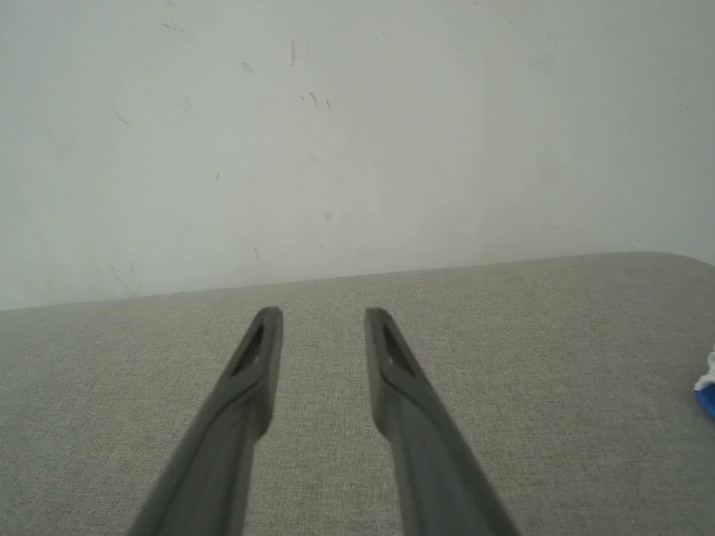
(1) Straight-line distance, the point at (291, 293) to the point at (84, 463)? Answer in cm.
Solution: They're about 25 cm apart.
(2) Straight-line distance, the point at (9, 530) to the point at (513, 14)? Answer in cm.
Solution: They're about 64 cm apart.
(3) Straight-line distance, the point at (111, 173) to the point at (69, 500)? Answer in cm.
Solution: They're about 49 cm apart.
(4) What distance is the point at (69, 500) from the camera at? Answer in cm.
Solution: I'd say 23 cm.
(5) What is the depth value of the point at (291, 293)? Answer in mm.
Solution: 453 mm.
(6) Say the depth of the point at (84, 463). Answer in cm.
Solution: It's 25 cm away.
